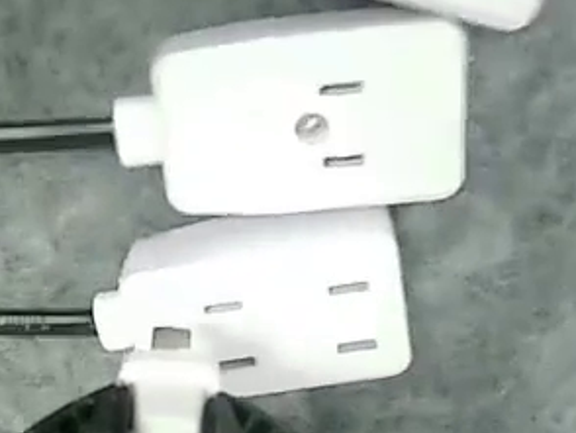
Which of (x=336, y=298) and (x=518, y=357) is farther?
(x=518, y=357)

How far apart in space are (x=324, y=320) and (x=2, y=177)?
6.5 cm

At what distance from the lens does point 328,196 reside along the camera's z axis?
5.84 inches

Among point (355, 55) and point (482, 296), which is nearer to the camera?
point (355, 55)

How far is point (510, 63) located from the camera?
168 mm

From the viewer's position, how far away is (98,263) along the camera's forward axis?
0.17 meters

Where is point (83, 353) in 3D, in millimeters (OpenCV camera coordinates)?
(-42, 28, 177)

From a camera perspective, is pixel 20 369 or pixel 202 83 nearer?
pixel 202 83

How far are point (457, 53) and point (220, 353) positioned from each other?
64mm

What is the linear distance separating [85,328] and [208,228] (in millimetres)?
34

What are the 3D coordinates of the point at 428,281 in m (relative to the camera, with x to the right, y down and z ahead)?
(0.028, 0.013, 0.181)

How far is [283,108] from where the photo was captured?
0.14 m

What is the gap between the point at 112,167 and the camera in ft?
0.54

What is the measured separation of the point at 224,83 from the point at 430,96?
1.30 inches

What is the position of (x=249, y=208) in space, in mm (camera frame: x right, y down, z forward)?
(-6, -1, 148)

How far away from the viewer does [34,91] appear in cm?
15.9

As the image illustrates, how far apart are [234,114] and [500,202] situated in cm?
6.3

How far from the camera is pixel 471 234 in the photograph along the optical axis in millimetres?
179

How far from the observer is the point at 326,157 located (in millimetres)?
147

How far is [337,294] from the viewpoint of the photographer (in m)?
0.15

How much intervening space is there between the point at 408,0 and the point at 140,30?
4.8 cm
